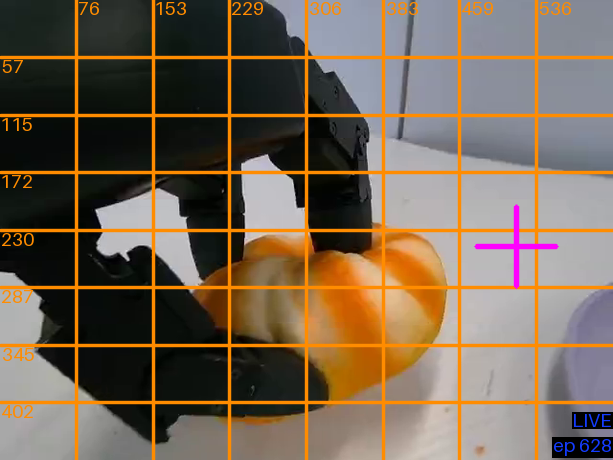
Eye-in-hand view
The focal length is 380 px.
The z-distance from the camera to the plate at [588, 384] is 17.7 centimetres.
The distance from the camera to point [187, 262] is 27.5 centimetres.
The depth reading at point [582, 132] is 40.7 centimetres.
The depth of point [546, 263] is 27.2 centimetres.
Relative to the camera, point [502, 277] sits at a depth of 25.9 centimetres.
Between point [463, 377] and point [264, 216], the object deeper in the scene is point [264, 216].
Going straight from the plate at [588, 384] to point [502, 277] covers 9.2 centimetres.
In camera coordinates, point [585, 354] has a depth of 18.3 centimetres.
